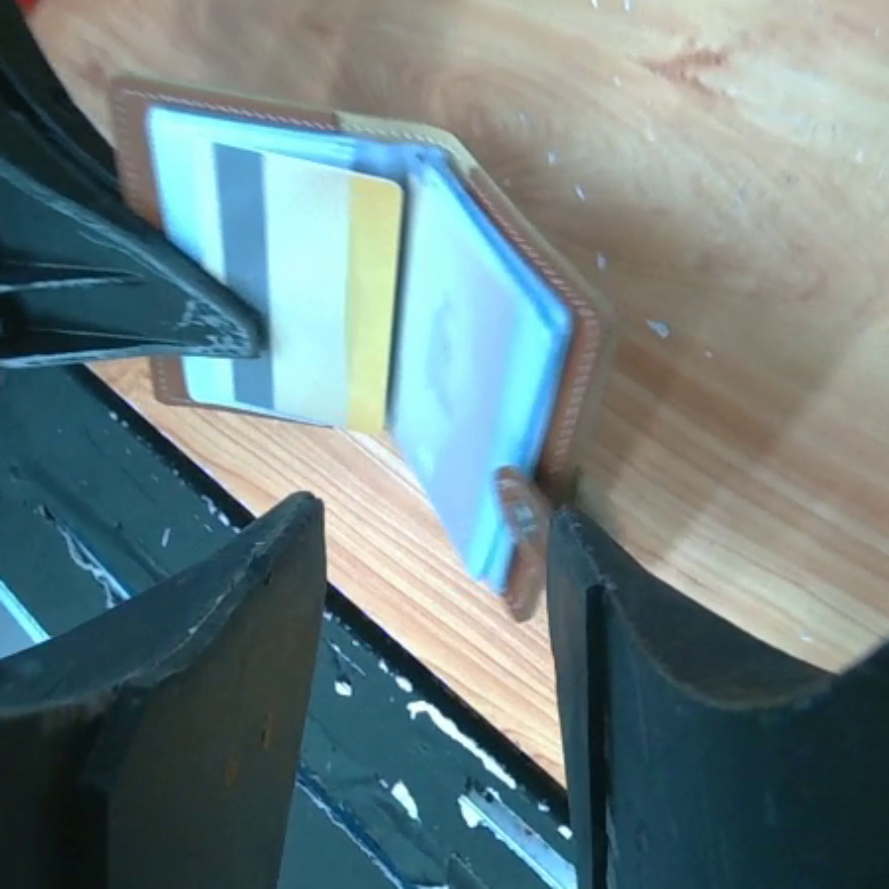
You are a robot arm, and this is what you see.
Is my end effector aligned on the card holder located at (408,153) inside 1 in? Yes
Estimate the distance from the fingertips to the brown cover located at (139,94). My estimate: 5.1 in.
Does the TCP fall short of the card holder after 8 in along its heading? No
